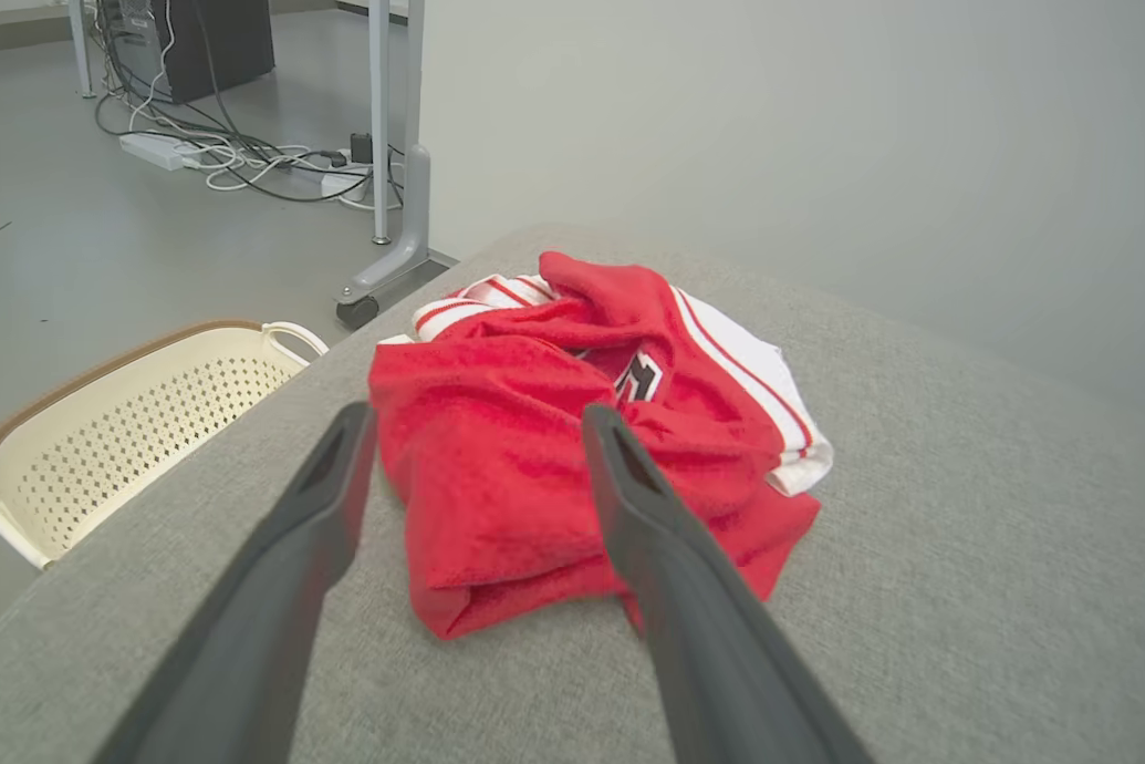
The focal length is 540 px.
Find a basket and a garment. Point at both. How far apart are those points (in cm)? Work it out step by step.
Basket: at (122, 432), depth ≈ 59.2 cm
Garment: at (508, 466), depth ≈ 16.1 cm
Gap across the image ≈ 41.8 cm
Depth gap = 59.2 - 16.1 = 43.1 cm
Distance = sqrt(gap across the image^2 + depth gap^2) = sqrt(41.8^2 + 43.1^2) = 60.0 cm
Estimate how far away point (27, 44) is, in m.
1.943
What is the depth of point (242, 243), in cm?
105.7
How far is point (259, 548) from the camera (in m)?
0.073
